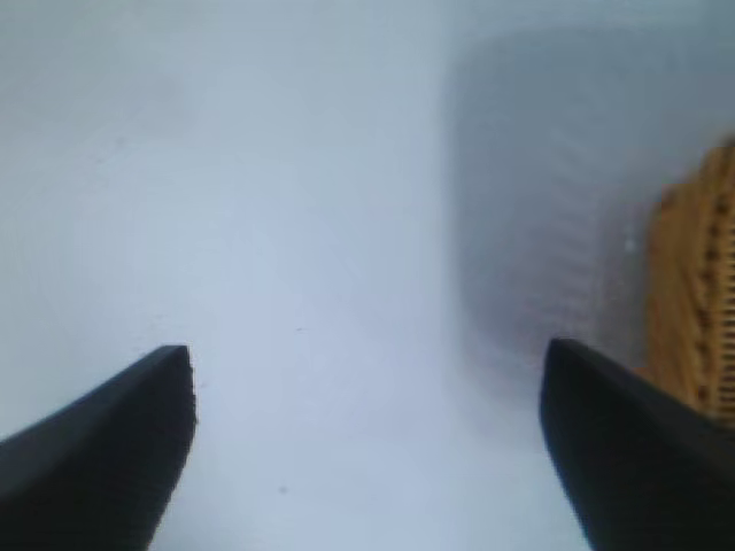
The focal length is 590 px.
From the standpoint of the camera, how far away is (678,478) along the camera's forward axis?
2.99 inches

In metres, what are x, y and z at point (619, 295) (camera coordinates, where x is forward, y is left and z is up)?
(0.284, -0.117, -0.017)

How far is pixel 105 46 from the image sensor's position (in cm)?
25.1

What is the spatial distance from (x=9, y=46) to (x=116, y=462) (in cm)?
22.9

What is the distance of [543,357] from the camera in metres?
0.289

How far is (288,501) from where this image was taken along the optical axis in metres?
0.300

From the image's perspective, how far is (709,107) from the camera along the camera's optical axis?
0.875 ft

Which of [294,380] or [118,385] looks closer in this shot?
[118,385]

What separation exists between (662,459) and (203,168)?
22.6 cm

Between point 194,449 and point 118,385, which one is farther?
point 194,449

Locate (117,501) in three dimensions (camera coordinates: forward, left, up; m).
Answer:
(0.091, 0.039, -0.037)

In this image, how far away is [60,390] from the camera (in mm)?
282

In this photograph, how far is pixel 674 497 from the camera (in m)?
0.077

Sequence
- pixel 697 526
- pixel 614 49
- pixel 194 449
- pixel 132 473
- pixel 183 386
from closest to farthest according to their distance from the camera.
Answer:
pixel 697 526 < pixel 132 473 < pixel 183 386 < pixel 614 49 < pixel 194 449

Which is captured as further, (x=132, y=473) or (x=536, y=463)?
(x=536, y=463)

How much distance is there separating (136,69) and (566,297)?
21.9 cm

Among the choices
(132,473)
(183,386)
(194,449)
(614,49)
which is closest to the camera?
(132,473)

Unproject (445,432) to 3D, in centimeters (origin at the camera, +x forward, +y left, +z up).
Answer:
(29.5, -3.5, -8.6)

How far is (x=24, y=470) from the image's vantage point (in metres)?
0.072

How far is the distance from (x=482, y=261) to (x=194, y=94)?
0.148 m

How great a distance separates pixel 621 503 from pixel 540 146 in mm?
200

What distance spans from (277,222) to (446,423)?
129mm

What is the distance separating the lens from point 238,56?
0.254 meters
